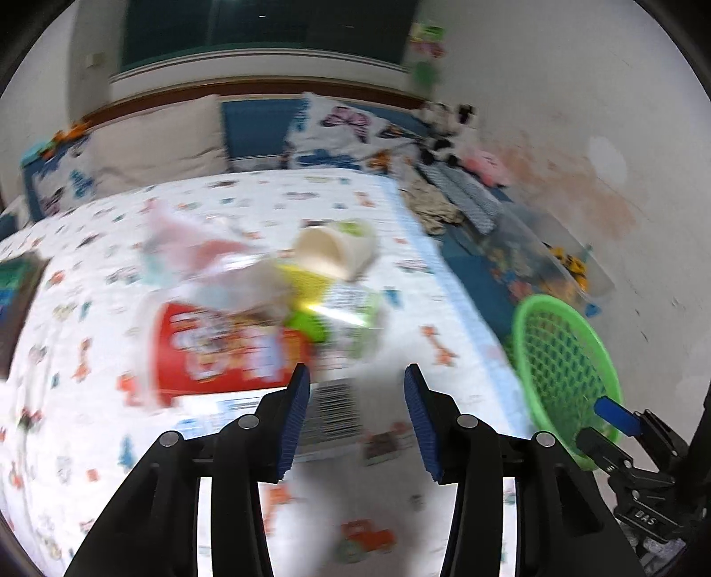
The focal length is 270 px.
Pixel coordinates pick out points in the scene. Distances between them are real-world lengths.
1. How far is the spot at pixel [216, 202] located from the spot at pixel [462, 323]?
15.3 inches
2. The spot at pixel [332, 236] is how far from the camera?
9.3 inches
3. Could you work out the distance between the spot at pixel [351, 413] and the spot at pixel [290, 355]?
2.2 inches
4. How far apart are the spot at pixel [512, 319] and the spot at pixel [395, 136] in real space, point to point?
35.3 inches
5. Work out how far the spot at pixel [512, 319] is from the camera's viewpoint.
29.7 inches
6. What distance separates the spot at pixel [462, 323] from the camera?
11.6 inches
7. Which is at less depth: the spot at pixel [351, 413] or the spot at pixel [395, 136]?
The spot at pixel [351, 413]
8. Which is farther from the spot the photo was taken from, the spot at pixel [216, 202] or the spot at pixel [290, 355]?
The spot at pixel [216, 202]
